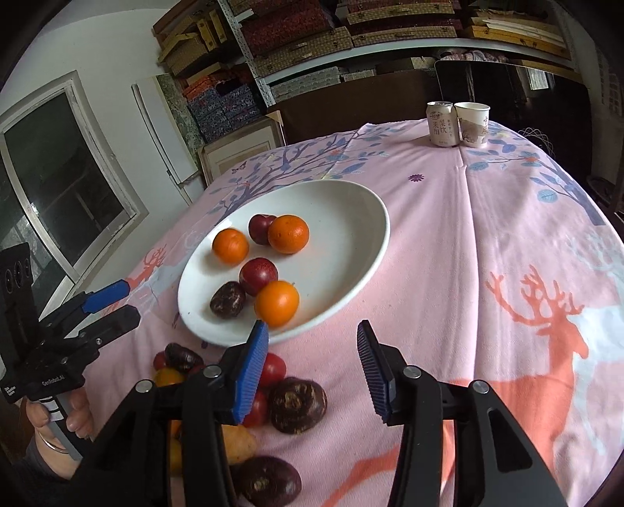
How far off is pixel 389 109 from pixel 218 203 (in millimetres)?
968

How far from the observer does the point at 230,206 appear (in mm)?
481

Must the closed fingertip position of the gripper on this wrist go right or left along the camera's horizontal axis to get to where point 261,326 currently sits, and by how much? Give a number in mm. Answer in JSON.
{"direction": "left", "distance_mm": 26}

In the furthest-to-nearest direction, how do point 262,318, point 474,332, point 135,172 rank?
1. point 135,172
2. point 262,318
3. point 474,332

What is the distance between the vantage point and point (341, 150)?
0.52 m

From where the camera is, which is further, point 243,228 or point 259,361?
point 243,228

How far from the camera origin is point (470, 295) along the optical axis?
168 millimetres

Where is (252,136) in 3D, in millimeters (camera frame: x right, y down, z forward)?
(-361, -757, 1233)

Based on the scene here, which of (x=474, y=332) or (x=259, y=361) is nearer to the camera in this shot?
(x=259, y=361)

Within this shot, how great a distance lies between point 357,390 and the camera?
151mm

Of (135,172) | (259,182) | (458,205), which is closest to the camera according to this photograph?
(458,205)

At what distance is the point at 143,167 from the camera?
1103 millimetres

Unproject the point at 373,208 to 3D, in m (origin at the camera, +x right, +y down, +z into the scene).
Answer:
(0.065, -0.062, 0.249)

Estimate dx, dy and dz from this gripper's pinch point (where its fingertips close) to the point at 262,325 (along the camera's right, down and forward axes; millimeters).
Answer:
(-26, -8, -17)

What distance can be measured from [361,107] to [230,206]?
0.95m

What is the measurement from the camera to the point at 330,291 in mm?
218

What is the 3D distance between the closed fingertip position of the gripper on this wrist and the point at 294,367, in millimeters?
72

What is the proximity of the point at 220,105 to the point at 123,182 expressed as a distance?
0.79 m

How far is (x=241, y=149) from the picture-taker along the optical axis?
1.30 meters

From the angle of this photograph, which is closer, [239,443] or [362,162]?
[239,443]

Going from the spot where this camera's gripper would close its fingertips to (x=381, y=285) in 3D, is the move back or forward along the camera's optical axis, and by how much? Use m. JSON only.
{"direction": "forward", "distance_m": 0.084}

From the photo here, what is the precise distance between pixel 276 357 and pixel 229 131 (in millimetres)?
1647

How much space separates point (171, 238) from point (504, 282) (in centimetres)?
58.8

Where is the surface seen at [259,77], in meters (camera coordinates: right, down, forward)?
(-0.302, -1.056, 1.016)

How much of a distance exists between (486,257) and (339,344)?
15.9 centimetres

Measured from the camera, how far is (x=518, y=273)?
15.8 centimetres

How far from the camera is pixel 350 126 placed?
1.09 metres
